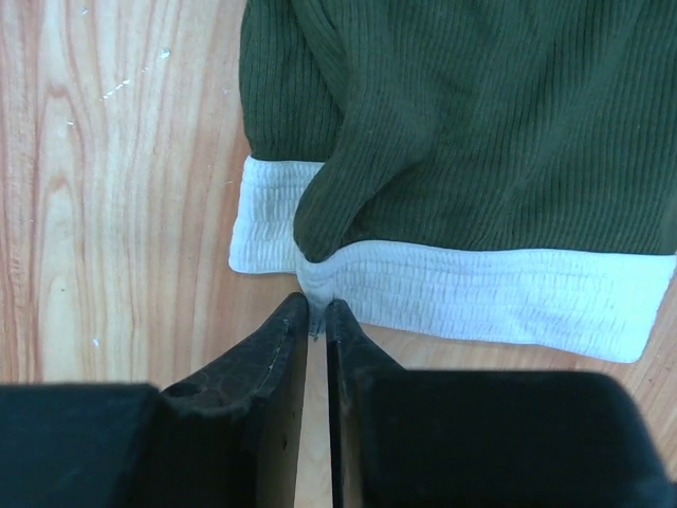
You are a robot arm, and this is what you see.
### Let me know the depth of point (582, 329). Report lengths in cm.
15.1 cm.

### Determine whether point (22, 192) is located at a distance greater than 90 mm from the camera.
Yep.

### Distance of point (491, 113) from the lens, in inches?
4.9 in.

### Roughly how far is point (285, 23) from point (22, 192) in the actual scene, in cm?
8.7 cm.

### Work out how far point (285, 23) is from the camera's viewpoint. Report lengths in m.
0.116 m.

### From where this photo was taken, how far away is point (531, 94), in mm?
125 mm.

